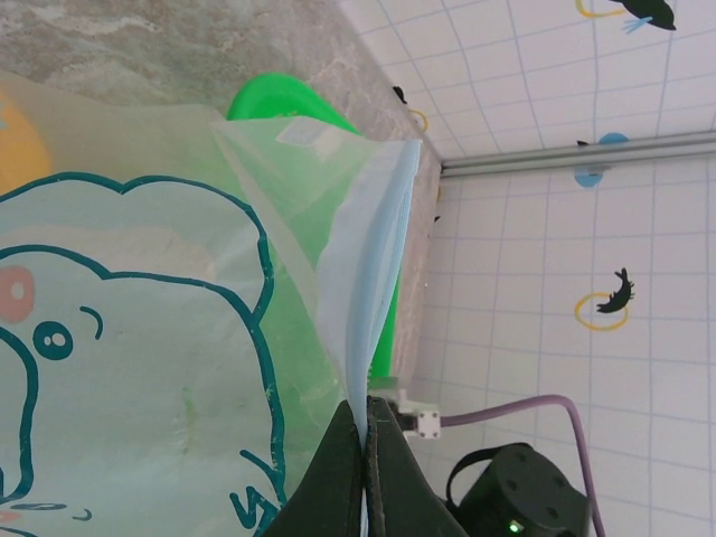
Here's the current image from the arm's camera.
In the real scene, pixel (535, 245) and pixel (248, 394) are separated by 72 centimeters, point to point.
From the viewpoint of this photo, pixel (526, 272) is 82 centimeters away.
As the crow flies, pixel (345, 20) to pixel (550, 205) is 51 centimeters.
From where the picture was taken, pixel (47, 421) is about 21 centimeters away.
